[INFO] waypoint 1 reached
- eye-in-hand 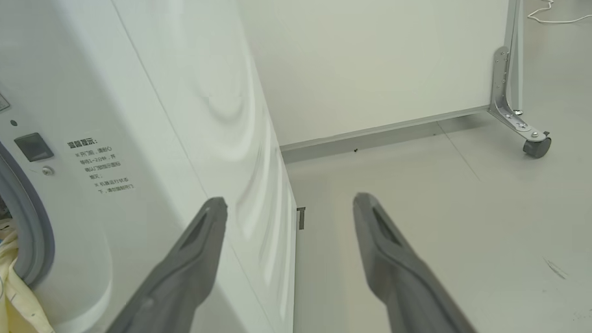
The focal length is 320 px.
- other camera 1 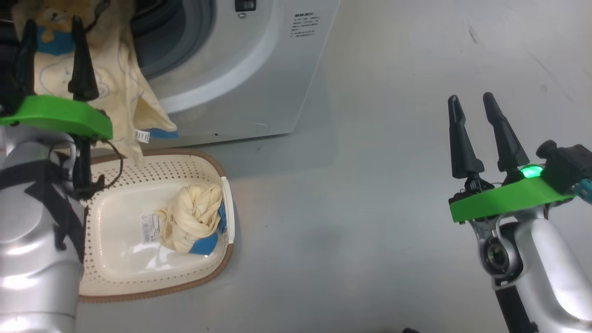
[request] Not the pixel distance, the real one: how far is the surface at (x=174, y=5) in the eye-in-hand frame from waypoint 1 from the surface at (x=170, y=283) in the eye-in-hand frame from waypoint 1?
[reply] The estimated distance from the surface at (x=170, y=283) in the eye-in-hand frame from waypoint 1 to the surface at (x=174, y=5) in the eye-in-hand frame from waypoint 1 is 300 mm.
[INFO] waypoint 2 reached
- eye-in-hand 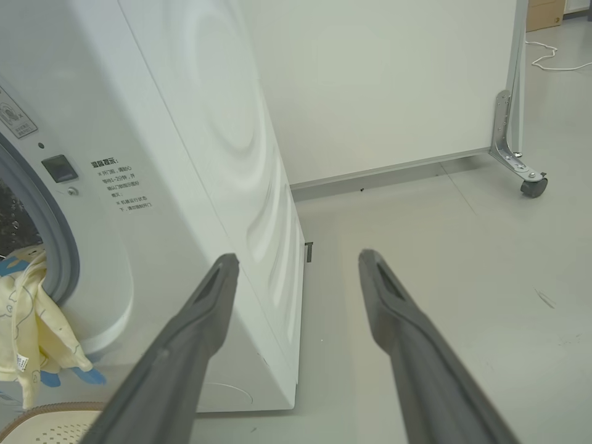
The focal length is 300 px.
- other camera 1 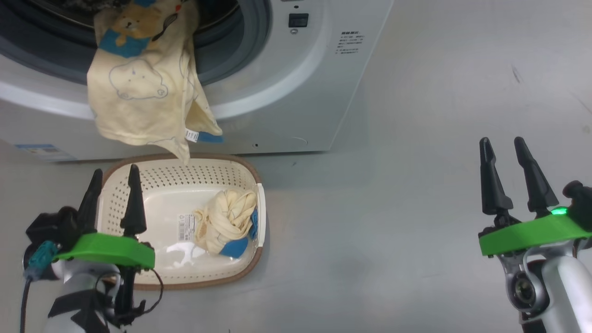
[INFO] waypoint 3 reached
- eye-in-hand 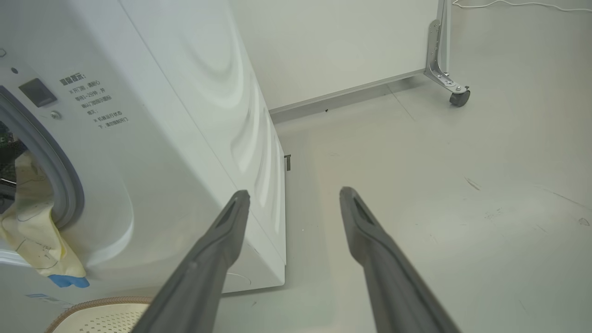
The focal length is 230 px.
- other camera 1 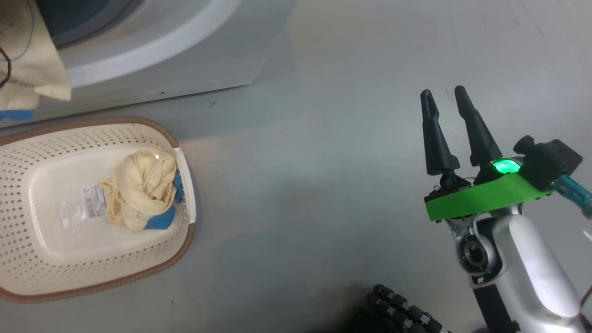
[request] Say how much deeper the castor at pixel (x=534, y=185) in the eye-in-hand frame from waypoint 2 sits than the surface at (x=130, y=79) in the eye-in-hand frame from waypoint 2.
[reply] Measured from the camera, the castor at pixel (x=534, y=185) in the eye-in-hand frame from waypoint 2 sits behind the surface at (x=130, y=79) in the eye-in-hand frame from waypoint 2 by 488 mm.
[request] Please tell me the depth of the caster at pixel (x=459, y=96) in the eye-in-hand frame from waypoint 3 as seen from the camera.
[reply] The caster at pixel (x=459, y=96) in the eye-in-hand frame from waypoint 3 has a depth from the camera of 666 mm.
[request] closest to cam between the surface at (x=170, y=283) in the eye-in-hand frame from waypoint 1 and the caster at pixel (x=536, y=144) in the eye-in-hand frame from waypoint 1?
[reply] Between the surface at (x=170, y=283) in the eye-in-hand frame from waypoint 1 and the caster at pixel (x=536, y=144) in the eye-in-hand frame from waypoint 1, the one more in the foreground is the surface at (x=170, y=283) in the eye-in-hand frame from waypoint 1.
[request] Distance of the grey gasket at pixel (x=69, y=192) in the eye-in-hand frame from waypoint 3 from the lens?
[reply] The grey gasket at pixel (x=69, y=192) in the eye-in-hand frame from waypoint 3 sits 272 mm from the camera.
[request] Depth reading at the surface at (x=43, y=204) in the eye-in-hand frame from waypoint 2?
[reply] The surface at (x=43, y=204) in the eye-in-hand frame from waypoint 2 is at a depth of 276 mm.
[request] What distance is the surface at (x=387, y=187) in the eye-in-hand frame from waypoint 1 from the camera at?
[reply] In camera coordinates, the surface at (x=387, y=187) in the eye-in-hand frame from waypoint 1 has a depth of 764 mm.
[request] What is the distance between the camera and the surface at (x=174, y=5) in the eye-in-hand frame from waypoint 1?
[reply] The distance from the camera to the surface at (x=174, y=5) in the eye-in-hand frame from waypoint 1 is 294 mm.
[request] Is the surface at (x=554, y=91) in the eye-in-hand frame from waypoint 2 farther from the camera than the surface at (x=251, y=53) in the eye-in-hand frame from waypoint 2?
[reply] yes
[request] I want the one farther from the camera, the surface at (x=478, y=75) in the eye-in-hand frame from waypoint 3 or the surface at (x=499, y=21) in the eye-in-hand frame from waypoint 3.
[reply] Of the pair the surface at (x=478, y=75) in the eye-in-hand frame from waypoint 3 and the surface at (x=499, y=21) in the eye-in-hand frame from waypoint 3, the one farther out is the surface at (x=499, y=21) in the eye-in-hand frame from waypoint 3.
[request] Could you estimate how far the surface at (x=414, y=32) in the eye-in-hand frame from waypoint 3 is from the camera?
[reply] The depth of the surface at (x=414, y=32) in the eye-in-hand frame from waypoint 3 is 674 mm.
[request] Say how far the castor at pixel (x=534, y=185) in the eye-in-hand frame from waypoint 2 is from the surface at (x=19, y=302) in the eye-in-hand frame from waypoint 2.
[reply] The distance from the castor at pixel (x=534, y=185) in the eye-in-hand frame from waypoint 2 to the surface at (x=19, y=302) in the eye-in-hand frame from waypoint 2 is 960 mm.
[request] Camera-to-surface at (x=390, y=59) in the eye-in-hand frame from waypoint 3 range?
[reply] Judging by eye, the surface at (x=390, y=59) in the eye-in-hand frame from waypoint 3 is 723 mm from the camera.
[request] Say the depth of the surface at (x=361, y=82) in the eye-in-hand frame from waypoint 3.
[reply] The estimated depth of the surface at (x=361, y=82) in the eye-in-hand frame from waypoint 3 from the camera is 763 mm.
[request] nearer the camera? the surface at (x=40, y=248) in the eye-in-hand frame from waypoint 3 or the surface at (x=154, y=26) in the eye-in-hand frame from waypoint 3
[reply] Depth-wise, of the surface at (x=40, y=248) in the eye-in-hand frame from waypoint 3 and the surface at (x=154, y=26) in the eye-in-hand frame from waypoint 3, the nearer is the surface at (x=154, y=26) in the eye-in-hand frame from waypoint 3.
